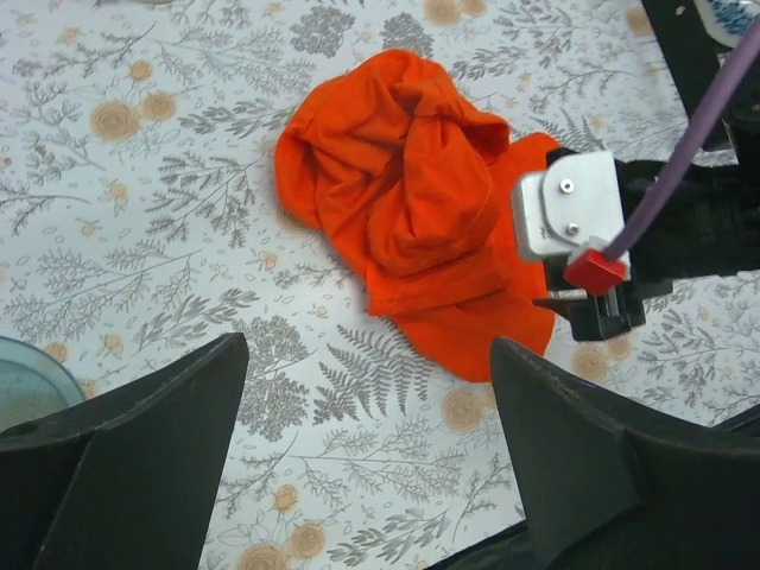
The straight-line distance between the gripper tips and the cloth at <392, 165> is 31 cm.
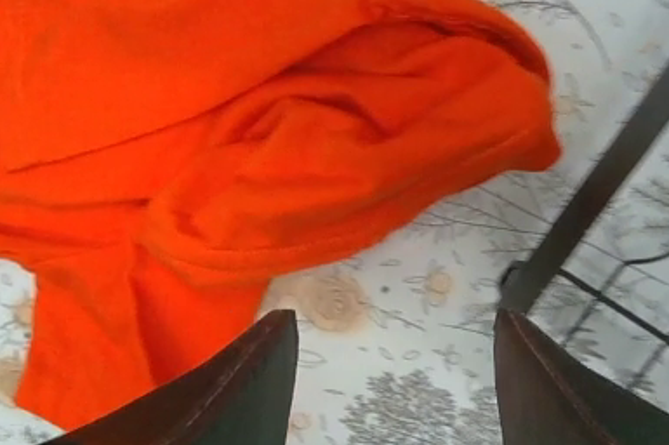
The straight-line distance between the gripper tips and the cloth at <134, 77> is 21 cm.
